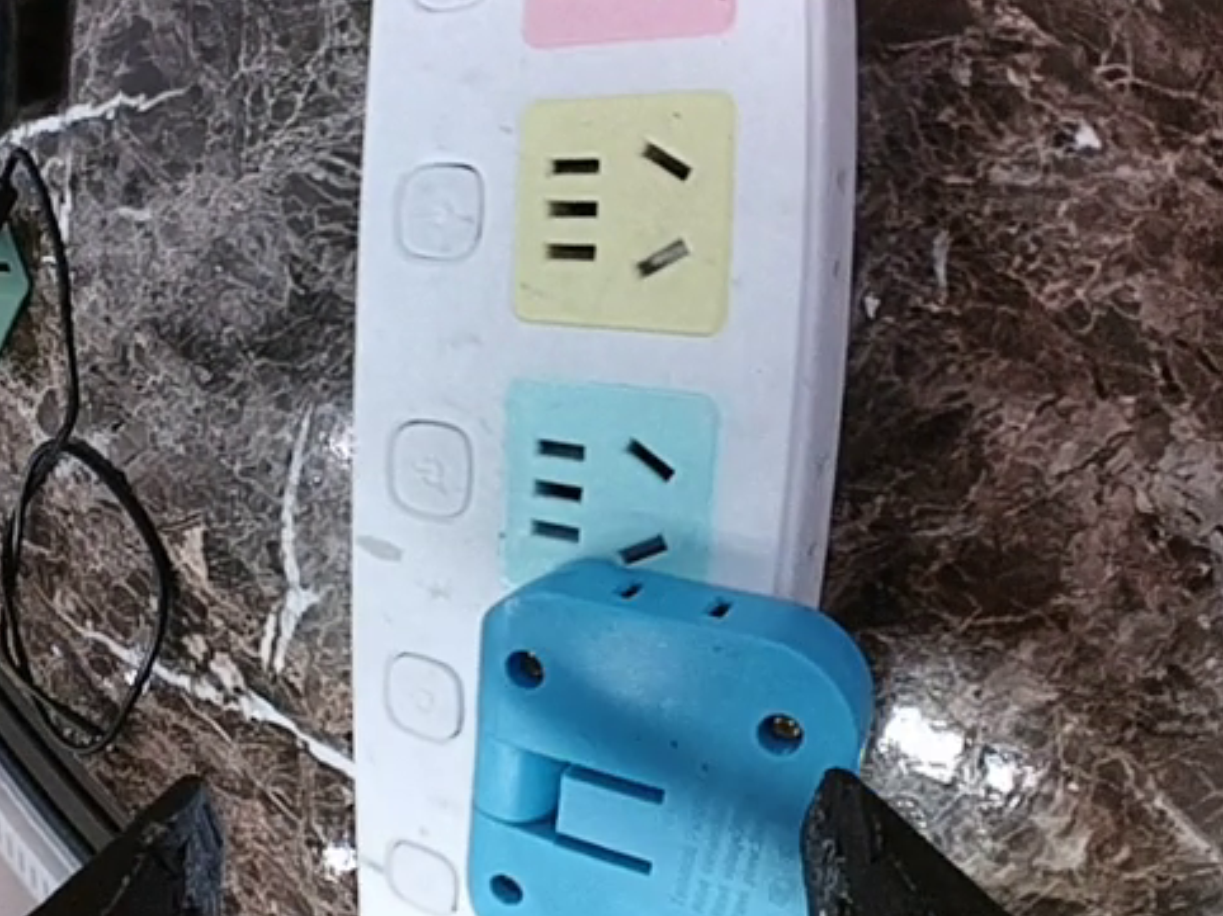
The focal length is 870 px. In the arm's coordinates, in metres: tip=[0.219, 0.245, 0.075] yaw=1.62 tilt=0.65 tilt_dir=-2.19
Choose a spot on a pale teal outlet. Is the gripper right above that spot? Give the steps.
Pale teal outlet: at (612, 465)
Spot straight below the gripper: (588, 759)
Gap right in the image ≈ -0.004 m
Gap up in the image ≈ 0.038 m
Image right, in the arm's axes = (cos(yaw), sin(yaw)) = (cos(1.62), sin(1.62)) = (-0.049, 0.999)
Image up, in the arm's axes = (-sin(yaw), cos(yaw)) = (-0.999, -0.049)
Move = gap right × image right + gap up × image up = -0.004 × (-0.049, 0.999) + 0.038 × (-0.999, -0.049) = (-0.038, -0.006) m
Target = tip + move = (0.219, 0.245) + (-0.038, -0.006) = (0.181, 0.239) m
Length of the move = √((-0.038)² + (-0.006)²) = 0.038 m
Lined up (within 0.02 m)? 0.038 ≥ 0.02, so no
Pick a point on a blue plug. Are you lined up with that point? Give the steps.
Blue plug: at (668, 719)
Spot straight below the gripper: (588, 759)
Gap right in the image ≈ 0.011 m
Gap up in the image ≈ 0.008 m
Image right, in the arm's axes = (cos(yaw), sin(yaw)) = (cos(1.62), sin(1.62)) = (-0.049, 0.999)
Image up, in the arm's axes = (-sin(yaw), cos(yaw)) = (-0.999, -0.049)
Move = gap right × image right + gap up × image up = 0.011 × (-0.049, 0.999) + 0.008 × (-0.999, -0.049) = (-0.009, 0.011) m
Target = tip + move = (0.219, 0.245) + (-0.009, 0.011) = (0.210, 0.256) m
Length of the move = √((-0.009)² + 0.011²) = 0.014 m
Lined up (within 0.02 m)? 0.014 < 0.02, so yes
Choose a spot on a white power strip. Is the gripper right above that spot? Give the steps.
White power strip: at (465, 381)
Spot straight below the gripper: (588, 759)
Gap right in the image ≈ -0.030 m
Gap up in the image ≈ 0.050 m
Image right, in the arm's axes = (cos(yaw), sin(yaw)) = (cos(1.62), sin(1.62)) = (-0.049, 0.999)
Image up, in the arm's axes = (-sin(yaw), cos(yaw)) = (-0.999, -0.049)
Move = gap right × image right + gap up × image up = -0.030 × (-0.049, 0.999) + 0.050 × (-0.999, -0.049) = (-0.048, -0.032) m
Target = tip + move = (0.219, 0.245) + (-0.048, -0.032) = (0.171, 0.213) m
Length of the move = √((-0.048)² + (-0.032)²) = 0.058 m
Lined up (within 0.02 m)? 0.058 ≥ 0.02, so no
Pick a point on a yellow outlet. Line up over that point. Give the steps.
Yellow outlet: at (627, 173)
Spot straight below the gripper: (588, 759)
Gap right in the image ≈ -0.001 m
Gap up in the image ≈ 0.080 m
Image right, in the arm's axes = (cos(yaw), sin(yaw)) = (cos(1.62), sin(1.62)) = (-0.049, 0.999)
Image up, in the arm's axes = (-sin(yaw), cos(yaw)) = (-0.999, -0.049)
Move = gap right × image right + gap up × image up = -0.001 × (-0.049, 0.999) + 0.080 × (-0.999, -0.049) = (-0.080, -0.005) m
Target = tip + move = (0.219, 0.245) + (-0.080, -0.005) = (0.139, 0.240) m
Length of the move = √((-0.080)² + (-0.005)²) = 0.080 m
Lined up before the move (within 0.02 m)? 0.080 ≥ 0.02, so no
